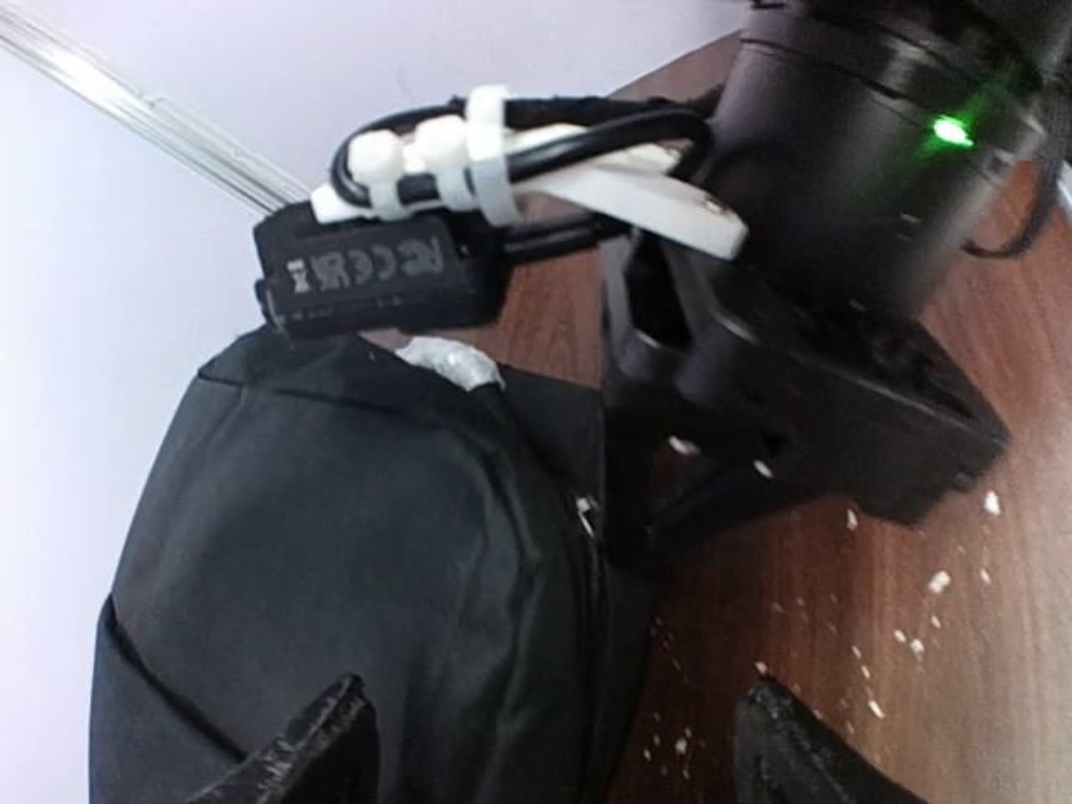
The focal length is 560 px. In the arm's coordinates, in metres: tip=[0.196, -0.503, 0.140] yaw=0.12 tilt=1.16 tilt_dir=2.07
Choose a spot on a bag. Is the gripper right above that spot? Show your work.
Bag: pixel (352, 515)
Where the gripper would land: (779, 719)
Gap right in the image ≈ -0.067 m
Gap up in the image ≈ 0.054 m
Image right, in the arm's axes = (cos(yaw), sin(yaw)) = (cos(0.12), sin(0.12)) = (0.993, 0.120)
Image up, in the arm's axes = (-sin(yaw), cos(yaw)) = (-0.120, 0.993)
Move = gap right × image right + gap up × image up = -0.067 × (0.993, 0.120) + 0.054 × (-0.120, 0.993) = (-0.073, 0.046) m
Goal = tip + move = (0.196, -0.503) + (-0.073, 0.046) = (0.123, -0.457) m
Length of the move = √((-0.073)² + 0.046²) = 0.086 m
Lined up (within 0.02 m)? 0.086 ≥ 0.02, so no
